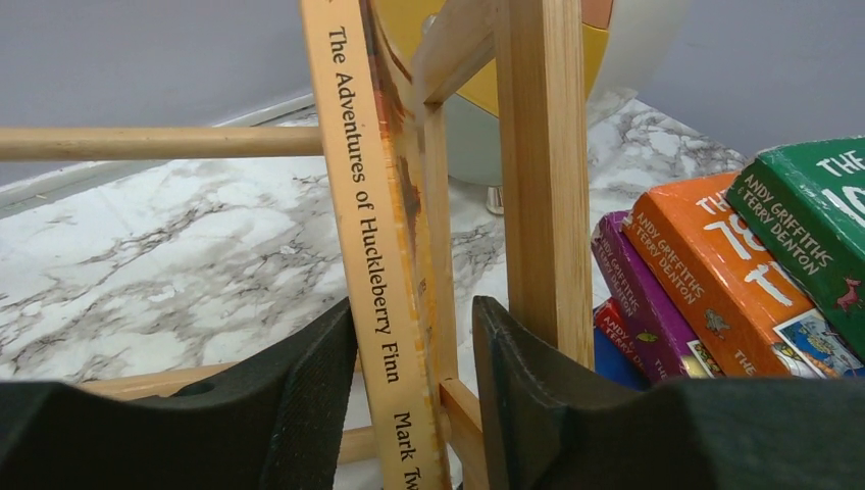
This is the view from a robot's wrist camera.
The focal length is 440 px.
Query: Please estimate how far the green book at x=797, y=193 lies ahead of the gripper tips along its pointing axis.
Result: The green book at x=797, y=193: 2.0 centimetres.
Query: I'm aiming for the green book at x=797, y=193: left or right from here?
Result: Right for the green book at x=797, y=193.
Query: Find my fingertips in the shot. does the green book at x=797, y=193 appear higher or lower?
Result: In the shot, the green book at x=797, y=193 appears higher than the fingertips.
